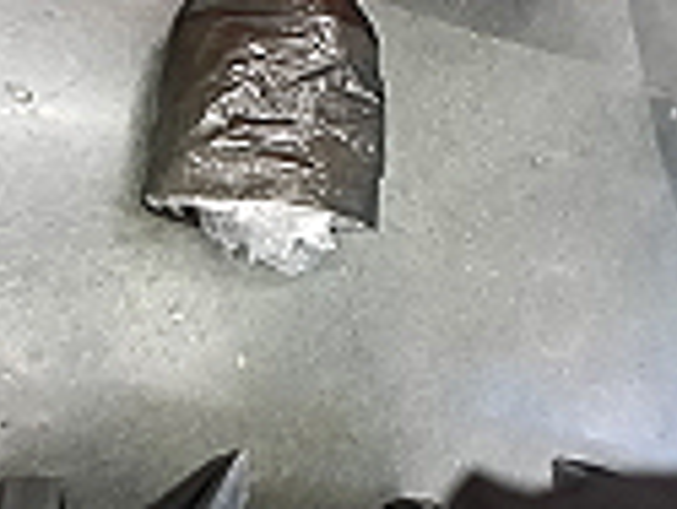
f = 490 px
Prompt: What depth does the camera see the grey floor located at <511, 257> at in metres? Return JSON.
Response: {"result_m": 1.084}

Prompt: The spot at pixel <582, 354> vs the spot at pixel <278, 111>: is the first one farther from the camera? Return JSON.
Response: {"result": true}

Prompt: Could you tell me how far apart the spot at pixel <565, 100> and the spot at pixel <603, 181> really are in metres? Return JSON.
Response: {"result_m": 0.248}

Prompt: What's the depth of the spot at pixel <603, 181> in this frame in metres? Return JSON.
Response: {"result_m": 1.311}

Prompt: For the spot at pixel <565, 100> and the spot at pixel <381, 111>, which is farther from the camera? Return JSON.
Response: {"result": "spot at pixel <565, 100>"}

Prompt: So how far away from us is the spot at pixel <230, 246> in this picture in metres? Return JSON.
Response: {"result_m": 0.676}

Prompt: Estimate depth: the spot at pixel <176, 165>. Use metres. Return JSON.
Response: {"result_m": 0.525}

